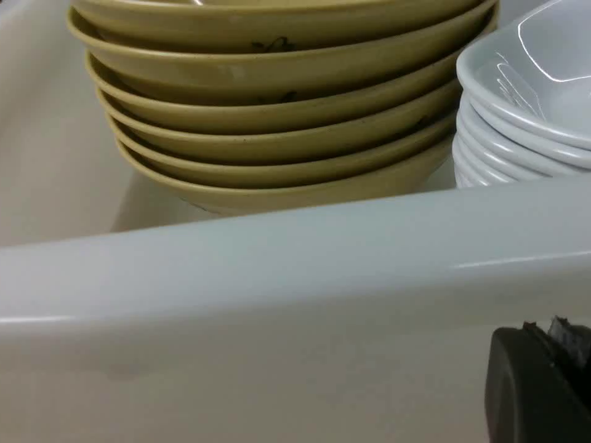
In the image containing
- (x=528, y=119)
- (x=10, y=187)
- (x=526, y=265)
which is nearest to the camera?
(x=526, y=265)

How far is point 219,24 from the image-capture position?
0.731 ft

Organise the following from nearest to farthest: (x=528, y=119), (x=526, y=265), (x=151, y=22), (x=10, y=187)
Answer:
(x=526, y=265) < (x=528, y=119) < (x=151, y=22) < (x=10, y=187)

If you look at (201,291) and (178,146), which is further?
(178,146)

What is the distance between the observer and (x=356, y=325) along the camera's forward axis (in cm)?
13.4

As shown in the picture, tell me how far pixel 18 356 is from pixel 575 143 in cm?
16.6

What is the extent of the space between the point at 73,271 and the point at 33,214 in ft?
0.658

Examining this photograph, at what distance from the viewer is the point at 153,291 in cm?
13.8

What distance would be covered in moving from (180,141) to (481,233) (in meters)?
0.174

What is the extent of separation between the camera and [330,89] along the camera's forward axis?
0.791 feet

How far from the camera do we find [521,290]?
0.126 metres

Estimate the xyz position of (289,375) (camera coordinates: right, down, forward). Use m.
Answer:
(-0.002, 0.040, 0.146)

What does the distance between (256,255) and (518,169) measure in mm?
99

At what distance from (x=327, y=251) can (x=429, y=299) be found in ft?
0.088

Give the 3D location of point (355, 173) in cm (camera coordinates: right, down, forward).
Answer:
(2.9, -2.3, 26.9)

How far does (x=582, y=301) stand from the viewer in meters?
0.128

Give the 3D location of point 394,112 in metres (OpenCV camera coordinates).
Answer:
(0.045, -0.049, 0.251)

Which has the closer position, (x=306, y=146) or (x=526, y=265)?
(x=526, y=265)

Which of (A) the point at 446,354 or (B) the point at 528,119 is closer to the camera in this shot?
(A) the point at 446,354

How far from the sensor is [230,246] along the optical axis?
14.2 centimetres

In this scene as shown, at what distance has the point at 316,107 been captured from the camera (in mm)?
243

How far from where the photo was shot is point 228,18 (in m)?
0.220

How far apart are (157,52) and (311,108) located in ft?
0.222
